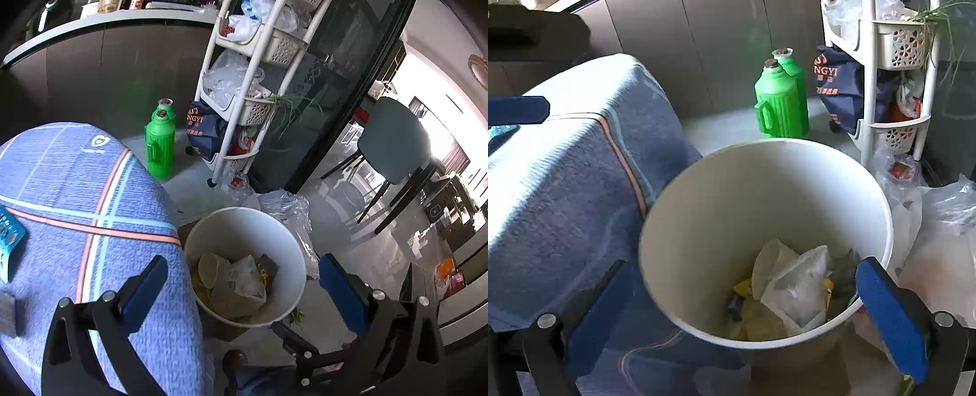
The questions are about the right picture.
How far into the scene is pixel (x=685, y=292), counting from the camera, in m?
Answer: About 0.248 m.
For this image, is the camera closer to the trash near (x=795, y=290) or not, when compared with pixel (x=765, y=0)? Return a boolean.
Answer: true
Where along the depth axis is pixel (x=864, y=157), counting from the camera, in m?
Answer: 0.751 m, roughly.
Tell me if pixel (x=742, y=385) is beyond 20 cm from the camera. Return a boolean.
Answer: true
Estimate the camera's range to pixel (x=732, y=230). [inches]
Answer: Close to 12.6 in.
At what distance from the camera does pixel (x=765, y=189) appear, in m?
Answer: Estimated at 0.298 m.
